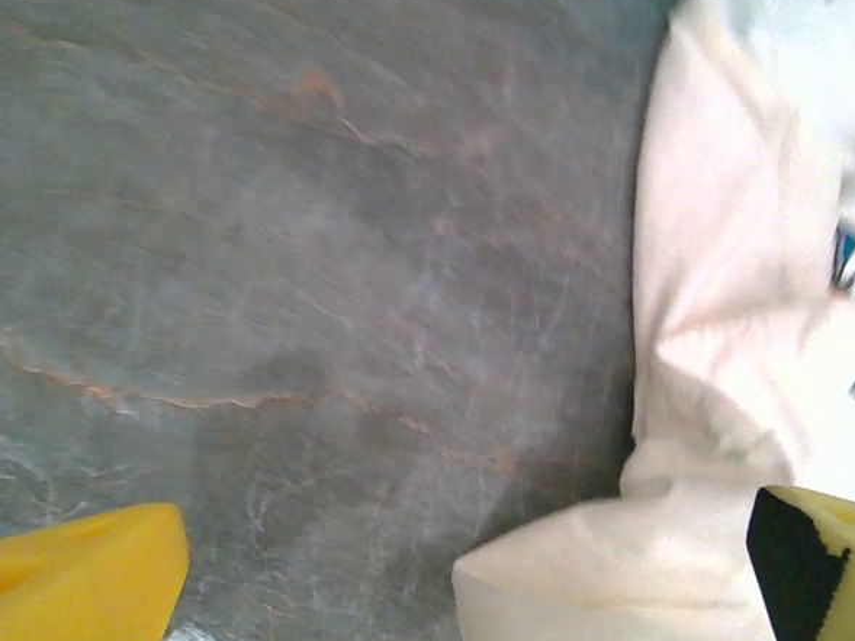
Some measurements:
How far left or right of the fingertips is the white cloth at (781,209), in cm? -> Right by 16.8 cm.
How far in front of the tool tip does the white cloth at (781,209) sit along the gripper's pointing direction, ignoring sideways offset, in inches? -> 9.0 in.
